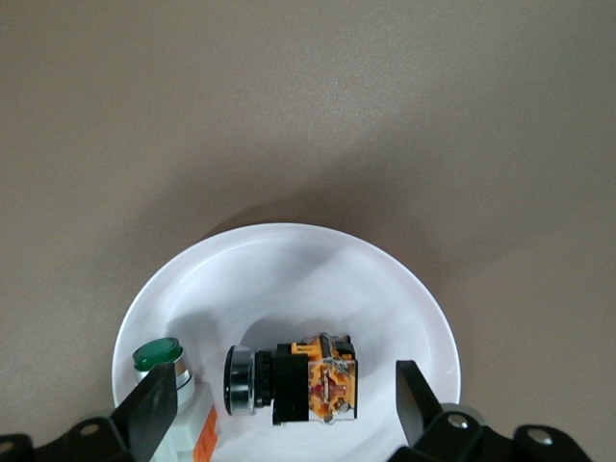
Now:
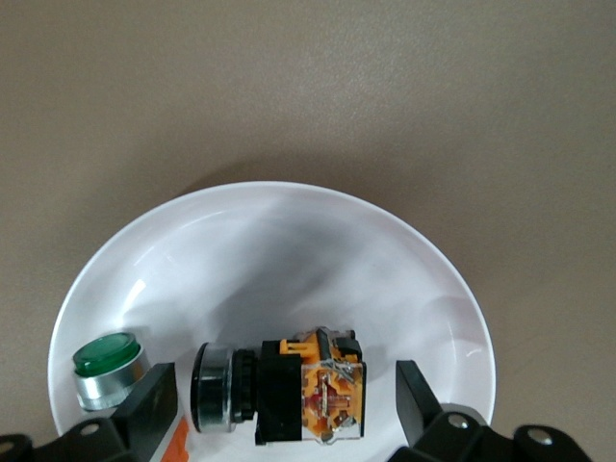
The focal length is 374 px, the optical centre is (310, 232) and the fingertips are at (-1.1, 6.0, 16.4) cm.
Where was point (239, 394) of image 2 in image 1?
[260, 384]
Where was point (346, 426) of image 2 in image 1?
[343, 410]
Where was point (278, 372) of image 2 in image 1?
[290, 367]
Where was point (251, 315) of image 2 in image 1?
[268, 323]
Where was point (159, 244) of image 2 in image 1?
[195, 270]
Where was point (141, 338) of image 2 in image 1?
[183, 341]
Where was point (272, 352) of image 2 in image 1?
[285, 352]
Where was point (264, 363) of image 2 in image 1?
[279, 361]
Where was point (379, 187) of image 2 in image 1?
[367, 222]
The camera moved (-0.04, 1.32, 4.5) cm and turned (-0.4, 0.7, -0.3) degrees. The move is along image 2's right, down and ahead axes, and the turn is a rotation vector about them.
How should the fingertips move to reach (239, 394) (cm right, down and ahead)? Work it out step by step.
In image 1: (260, 384)
Lens distortion: small
Without the rotation = (260, 384) rotated by (0.4, -0.7, 0.3) degrees = (255, 381)
Shift in x = 255 - 239 = 16 px
Pixels from centre = 255 - 310 = -55 px
Depth = (focal length * move right - pixels from centre * move ahead) / shift = (374 * (-0.04) - (-55) * 4.5) / 16 = (-14.96 - (-247.5)) / 16 = 232.54 / 16 = 14.5 cm
Right of the camera = (x - centre x) * depth / focal length = (239 - 310) * 14.5 / 374 = -2.8 cm
Down from the camera = (y - centre y) * depth / focal length = (394 - 232) * 14.5 / 374 = 6.3 cm
From the fingertips = (right, down, depth) - fingertips = (-2.8, 6.3, 14.5) - (-1.1, 6.0, 16.4) = (-1.7, 0.3, -1.9) cm
Is that point where the fingertips would close? yes
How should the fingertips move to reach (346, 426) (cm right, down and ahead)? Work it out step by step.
In image 1: (343, 410)
Lens distortion: small
Without the rotation = (343, 410) rotated by (0.4, -0.7, 0.3) degrees = (337, 407)
Shift in y = 407 - 426 = -19 px
Pixels from centre = 407 - 232 = 175 px
Depth = (focal length * move down - pixels from centre * move ahead) / shift = (374 * 1.32 - 175 * 4.5) / (-19) = (493.68 - 787.5) / (-19) = -293.82 / (-19) = 15.5 cm
Right of the camera = (x - centre x) * depth / focal length = (346 - 310) * 15.5 / 374 = 1.5 cm
Down from the camera = (y - centre y) * depth / focal length = (426 - 232) * 15.5 / 374 = 8.0 cm
From the fingertips = (right, down, depth) - fingertips = (1.5, 8.0, 15.5) - (-1.1, 6.0, 16.4) = (2.6, 2.0, -0.9) cm
Is that point where the fingertips would close? no
